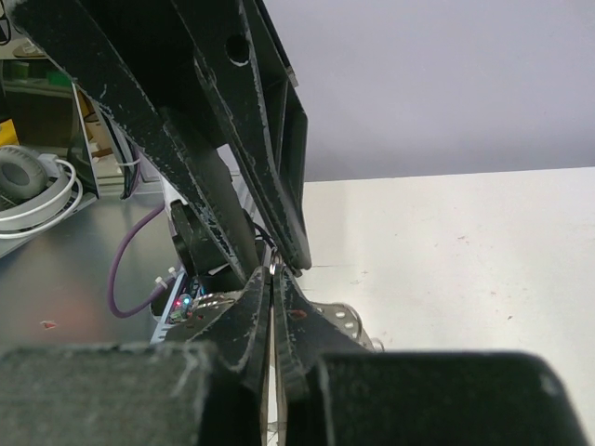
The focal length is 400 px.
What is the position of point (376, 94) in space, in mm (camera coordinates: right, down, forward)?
(128, -209, 661)

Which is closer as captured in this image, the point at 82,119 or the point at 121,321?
the point at 121,321

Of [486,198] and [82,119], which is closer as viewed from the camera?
[486,198]

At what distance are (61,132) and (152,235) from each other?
277 millimetres

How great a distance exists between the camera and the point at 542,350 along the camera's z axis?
402mm

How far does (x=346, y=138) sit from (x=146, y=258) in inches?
15.42

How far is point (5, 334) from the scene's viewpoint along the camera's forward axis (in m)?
0.489

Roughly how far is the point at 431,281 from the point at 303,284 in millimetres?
154

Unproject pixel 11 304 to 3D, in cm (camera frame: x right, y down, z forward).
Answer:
(-39.5, 11.2, 52.9)

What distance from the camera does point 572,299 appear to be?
1.464ft

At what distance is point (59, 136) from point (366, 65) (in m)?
0.549

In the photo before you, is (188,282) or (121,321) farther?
(188,282)

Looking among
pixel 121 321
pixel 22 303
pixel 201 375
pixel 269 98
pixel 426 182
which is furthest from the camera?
pixel 426 182

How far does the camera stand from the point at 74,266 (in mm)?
579

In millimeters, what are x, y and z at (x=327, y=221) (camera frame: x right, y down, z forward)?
(44, -2, 602)

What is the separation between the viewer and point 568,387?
372mm

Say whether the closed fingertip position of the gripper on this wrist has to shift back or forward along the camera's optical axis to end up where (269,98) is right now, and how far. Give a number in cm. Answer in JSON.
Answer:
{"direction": "forward", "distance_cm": 2.2}

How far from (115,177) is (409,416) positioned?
78.6 cm

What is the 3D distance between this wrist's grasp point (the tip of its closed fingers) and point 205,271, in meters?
0.316

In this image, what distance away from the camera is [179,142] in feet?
0.446

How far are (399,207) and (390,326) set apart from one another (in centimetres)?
22.2

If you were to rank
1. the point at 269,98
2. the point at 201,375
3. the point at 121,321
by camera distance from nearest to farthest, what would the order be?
the point at 201,375 < the point at 269,98 < the point at 121,321

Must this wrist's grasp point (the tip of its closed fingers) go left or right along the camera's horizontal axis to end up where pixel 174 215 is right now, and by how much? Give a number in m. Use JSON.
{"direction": "left", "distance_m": 0.122}

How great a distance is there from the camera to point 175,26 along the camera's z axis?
0.124 meters

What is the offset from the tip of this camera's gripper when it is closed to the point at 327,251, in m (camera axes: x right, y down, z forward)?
(0.049, 0.020, 0.401)

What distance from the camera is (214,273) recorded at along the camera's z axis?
1.524 ft

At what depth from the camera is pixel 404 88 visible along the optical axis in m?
0.652
